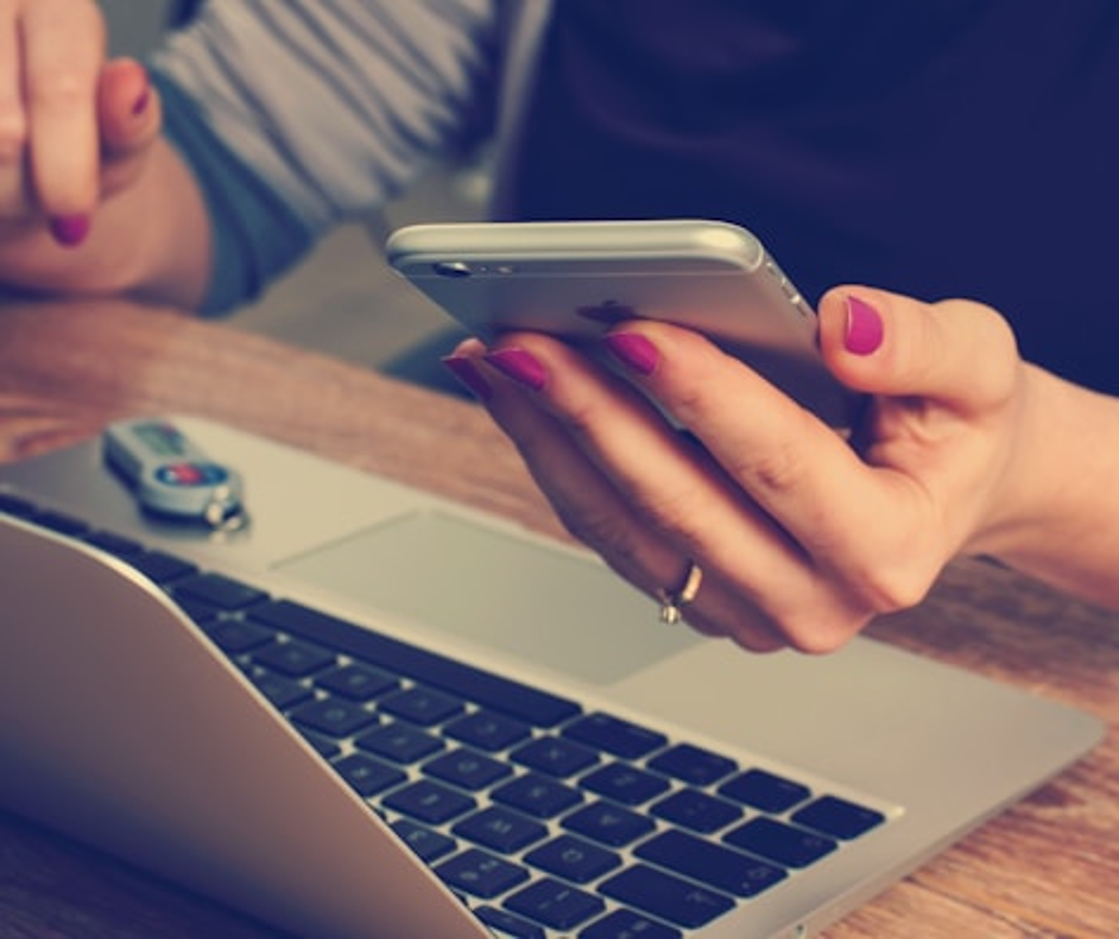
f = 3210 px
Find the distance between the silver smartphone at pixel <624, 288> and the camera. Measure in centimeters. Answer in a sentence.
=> From the lens, the silver smartphone at pixel <624, 288> is about 57.1cm away.
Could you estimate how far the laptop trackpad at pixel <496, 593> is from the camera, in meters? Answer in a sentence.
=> From the viewpoint of this photo, the laptop trackpad at pixel <496, 593> is 0.718m away.
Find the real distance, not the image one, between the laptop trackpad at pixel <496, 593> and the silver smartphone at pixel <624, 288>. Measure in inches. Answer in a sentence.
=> The straight-line distance between the laptop trackpad at pixel <496, 593> and the silver smartphone at pixel <624, 288> is 6.3in.
